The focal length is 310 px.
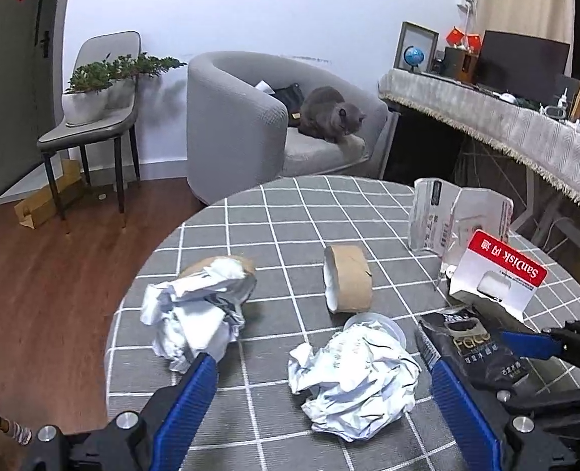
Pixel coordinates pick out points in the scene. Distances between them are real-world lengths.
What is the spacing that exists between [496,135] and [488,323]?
97.8 centimetres

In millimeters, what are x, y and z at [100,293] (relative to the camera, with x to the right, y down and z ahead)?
(-628, 165, 866)

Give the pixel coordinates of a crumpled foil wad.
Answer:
(356,385)

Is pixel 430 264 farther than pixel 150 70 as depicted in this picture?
No

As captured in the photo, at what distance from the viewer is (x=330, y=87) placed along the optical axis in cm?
110.0

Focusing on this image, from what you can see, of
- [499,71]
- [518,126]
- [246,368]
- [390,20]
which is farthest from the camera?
[390,20]

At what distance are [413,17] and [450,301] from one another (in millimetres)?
1769

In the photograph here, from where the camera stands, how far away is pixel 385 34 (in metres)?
1.366

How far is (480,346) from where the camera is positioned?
0.521 ft

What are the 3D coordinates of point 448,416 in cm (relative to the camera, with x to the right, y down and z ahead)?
(5.4, 6.1, 8.3)

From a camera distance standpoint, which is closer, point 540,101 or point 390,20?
point 540,101

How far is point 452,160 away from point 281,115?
1.232 metres

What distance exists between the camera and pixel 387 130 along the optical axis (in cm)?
146.0

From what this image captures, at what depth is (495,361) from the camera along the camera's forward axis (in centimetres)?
14.6

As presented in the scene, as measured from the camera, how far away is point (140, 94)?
1325 mm

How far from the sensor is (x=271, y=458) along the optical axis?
118mm

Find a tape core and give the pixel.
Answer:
(348,279)

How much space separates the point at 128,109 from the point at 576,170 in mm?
1652

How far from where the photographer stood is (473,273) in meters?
0.210
